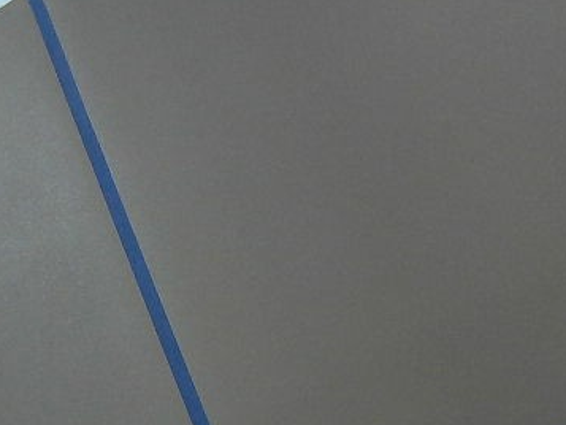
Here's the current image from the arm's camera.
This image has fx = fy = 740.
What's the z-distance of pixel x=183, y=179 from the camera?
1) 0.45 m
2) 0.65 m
1)
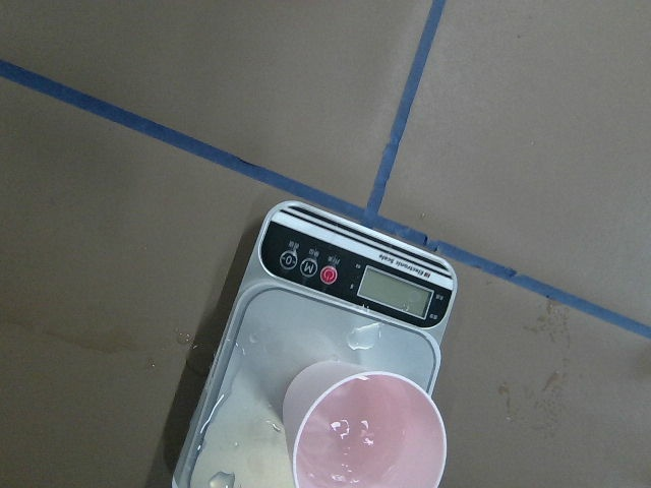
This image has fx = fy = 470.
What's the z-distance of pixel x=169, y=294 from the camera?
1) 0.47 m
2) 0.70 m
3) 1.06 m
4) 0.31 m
4)
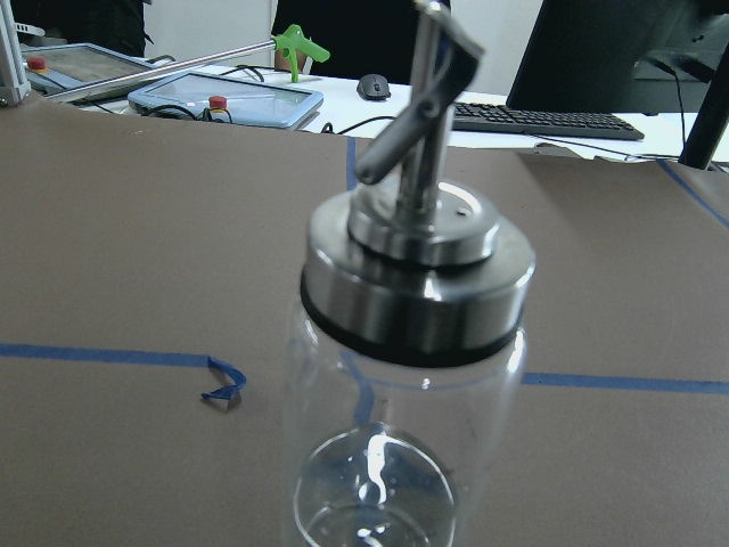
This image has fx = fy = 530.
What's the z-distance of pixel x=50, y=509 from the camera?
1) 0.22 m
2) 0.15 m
1)
